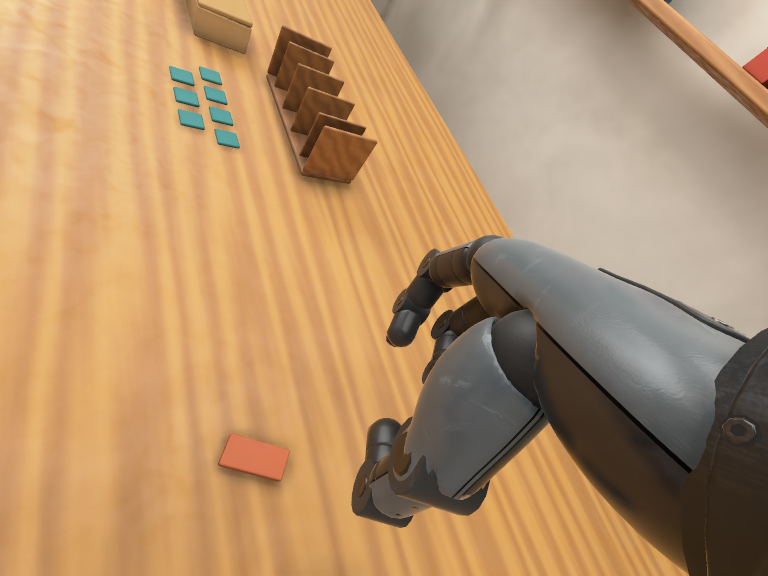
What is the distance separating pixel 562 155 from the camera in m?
1.673

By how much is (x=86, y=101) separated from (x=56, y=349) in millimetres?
329

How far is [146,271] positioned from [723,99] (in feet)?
6.036

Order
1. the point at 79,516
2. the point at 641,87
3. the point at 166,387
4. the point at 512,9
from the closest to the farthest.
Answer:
the point at 79,516, the point at 166,387, the point at 641,87, the point at 512,9

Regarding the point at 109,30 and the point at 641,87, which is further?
the point at 641,87

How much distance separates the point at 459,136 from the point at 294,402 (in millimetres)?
2137

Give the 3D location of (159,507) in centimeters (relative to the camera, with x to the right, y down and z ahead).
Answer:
(-17.9, 17.5, 27.4)

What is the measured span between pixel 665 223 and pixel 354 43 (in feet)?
4.448

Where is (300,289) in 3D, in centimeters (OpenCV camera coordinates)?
(-11.1, 0.2, 45.6)

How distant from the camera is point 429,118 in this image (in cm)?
102.3

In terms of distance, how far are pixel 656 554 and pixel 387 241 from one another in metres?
0.688

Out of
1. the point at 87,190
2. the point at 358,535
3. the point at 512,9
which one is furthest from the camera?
the point at 512,9

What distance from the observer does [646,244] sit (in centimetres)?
143.3

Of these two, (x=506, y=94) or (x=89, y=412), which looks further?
(x=506, y=94)

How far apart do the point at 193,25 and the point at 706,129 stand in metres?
1.681

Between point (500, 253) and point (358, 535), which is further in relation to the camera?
point (358, 535)

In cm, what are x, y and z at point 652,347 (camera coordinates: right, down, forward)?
(4.5, 1.0, 5.7)

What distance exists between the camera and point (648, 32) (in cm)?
139.5

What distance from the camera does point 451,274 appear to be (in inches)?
6.01

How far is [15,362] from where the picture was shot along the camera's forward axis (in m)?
0.272

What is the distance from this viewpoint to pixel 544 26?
5.608 ft

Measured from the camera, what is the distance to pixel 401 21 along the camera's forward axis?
2480 mm

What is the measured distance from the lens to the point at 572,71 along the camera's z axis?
63.79 inches
